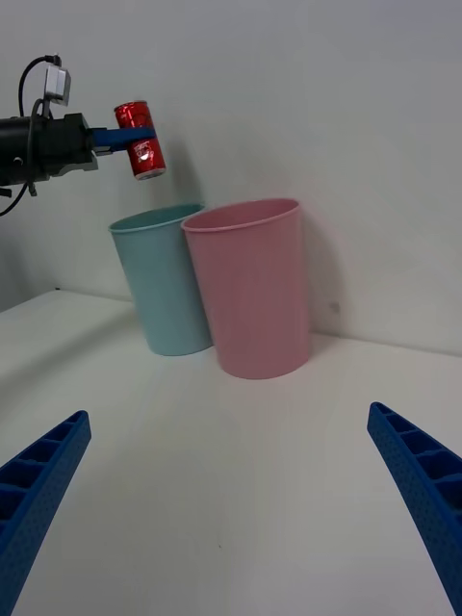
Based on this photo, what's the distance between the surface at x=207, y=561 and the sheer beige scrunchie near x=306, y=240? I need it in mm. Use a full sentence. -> I don't see a sheer beige scrunchie.
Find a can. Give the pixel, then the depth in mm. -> x=141, y=143, 511 mm
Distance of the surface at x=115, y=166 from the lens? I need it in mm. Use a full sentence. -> The surface at x=115, y=166 sits 753 mm from the camera.
